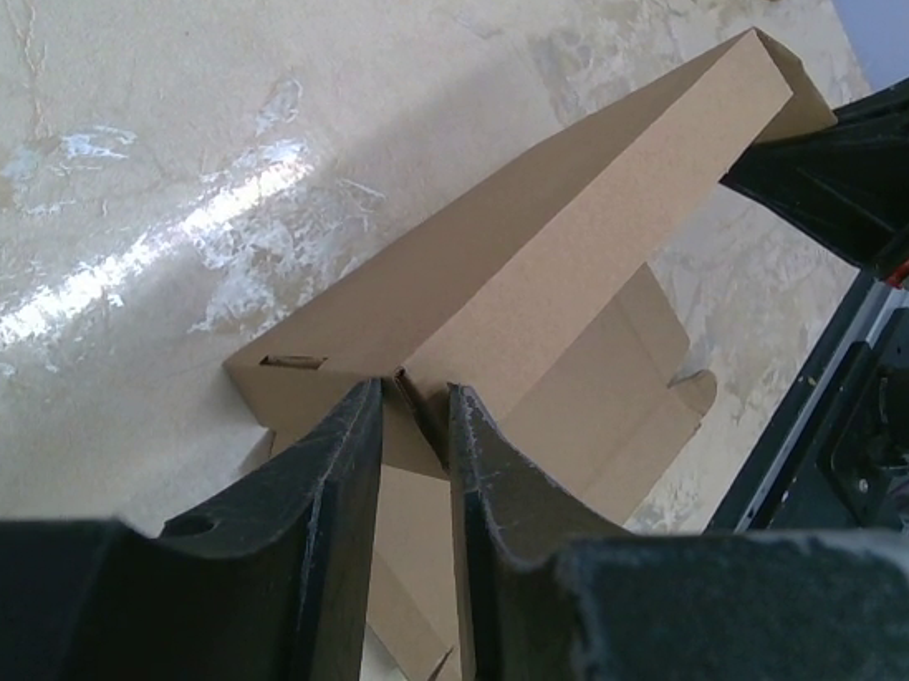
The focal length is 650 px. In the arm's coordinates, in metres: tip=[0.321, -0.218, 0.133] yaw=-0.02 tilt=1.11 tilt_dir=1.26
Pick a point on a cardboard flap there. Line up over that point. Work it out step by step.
Cardboard flap there: at (419, 401)
Where the gripper would land: (413, 395)
Offset right in the image ≈ 0.000 m
Offset up in the image ≈ -0.001 m
Image right, in the arm's axes = (cos(yaw), sin(yaw)) = (cos(-0.02), sin(-0.02)) = (1.000, -0.020)
Image up, in the arm's axes = (-sin(yaw), cos(yaw)) = (0.020, 1.000)
Move = offset right * image right + offset up * image up = 0.000 * (1.000, -0.020) + (-0.001) * (0.020, 1.000) = (0.000, -0.001) m
Goal = tip + move = (0.321, -0.218) + (0.000, -0.001) = (0.321, -0.219) m
Distance to move = sqrt(0.000^2 + (-0.001)^2) = 0.001 m
Already lined up (within 0.02 m)? 0.001 < 0.02, so yes
